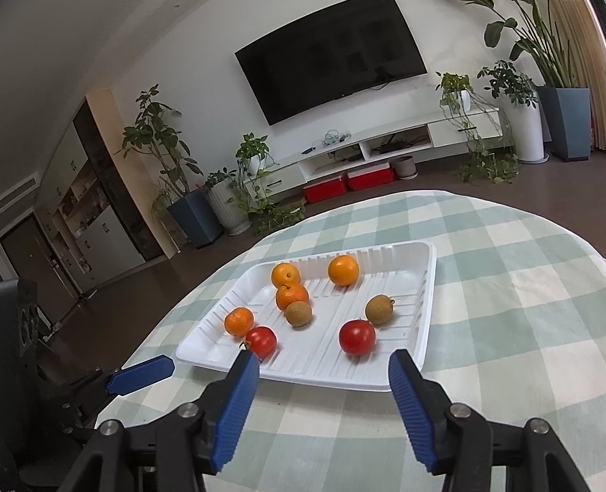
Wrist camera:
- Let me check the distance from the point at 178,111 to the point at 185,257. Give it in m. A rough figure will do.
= 1.4
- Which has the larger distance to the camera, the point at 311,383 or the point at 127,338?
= point at 127,338
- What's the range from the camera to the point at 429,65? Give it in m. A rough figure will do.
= 1.7
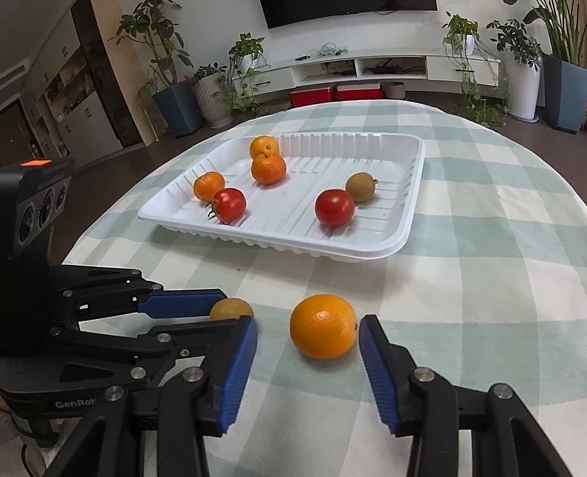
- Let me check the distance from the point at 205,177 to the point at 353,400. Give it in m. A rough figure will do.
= 0.3
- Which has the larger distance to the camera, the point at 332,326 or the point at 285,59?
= point at 285,59
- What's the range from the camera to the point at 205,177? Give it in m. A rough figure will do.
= 0.3
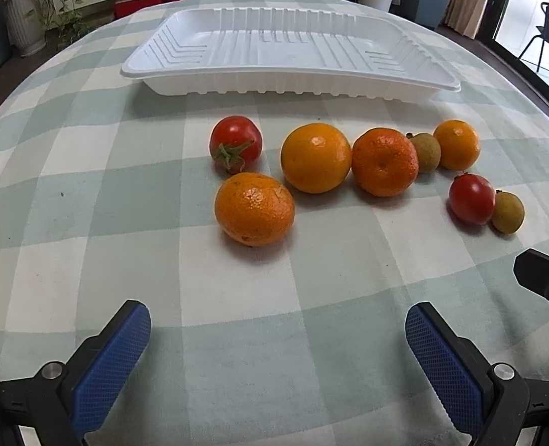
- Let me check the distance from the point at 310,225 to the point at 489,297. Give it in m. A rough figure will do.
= 0.1
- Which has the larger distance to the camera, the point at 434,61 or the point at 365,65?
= point at 365,65
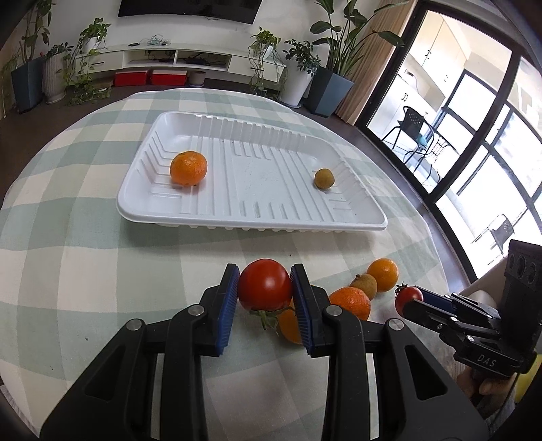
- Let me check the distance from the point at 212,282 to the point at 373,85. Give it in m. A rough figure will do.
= 2.8
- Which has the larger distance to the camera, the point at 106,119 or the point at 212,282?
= point at 106,119
